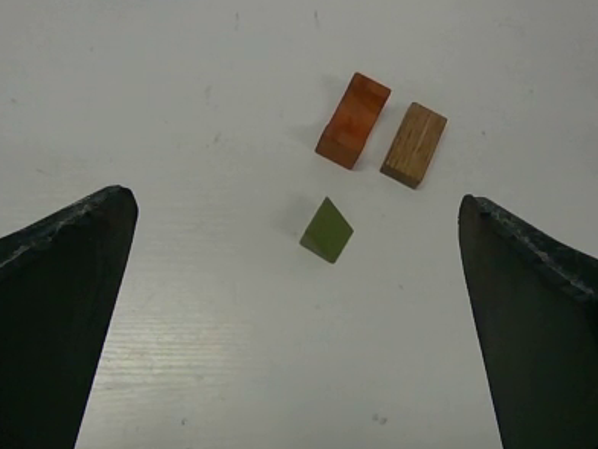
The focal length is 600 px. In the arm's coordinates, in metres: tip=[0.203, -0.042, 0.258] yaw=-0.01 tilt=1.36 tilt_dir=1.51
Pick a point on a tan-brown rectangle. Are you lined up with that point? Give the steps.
Tan-brown rectangle: at (420, 132)
Where the gripper would land if lowered vertically: (228, 347)
Offset right in the picture ≈ 0.127 m
Offset up in the picture ≈ 0.152 m
Picture right, in the arm's axes = (cos(yaw), sin(yaw)) = (cos(-0.01), sin(-0.01)) = (1.000, -0.010)
Picture up, in the arm's axes = (-sin(yaw), cos(yaw)) = (0.010, 1.000)
Move = offset right * picture right + offset up * picture up = 0.127 * (1.000, -0.010) + 0.152 * (0.010, 1.000) = (0.129, 0.151) m
Target = tip + move = (0.203, -0.042) + (0.129, 0.151) = (0.332, 0.109) m
Distance to move = sqrt(0.129^2 + 0.151^2) = 0.199 m
Lined up (within 0.02 m)? 0.199 >= 0.02, so no
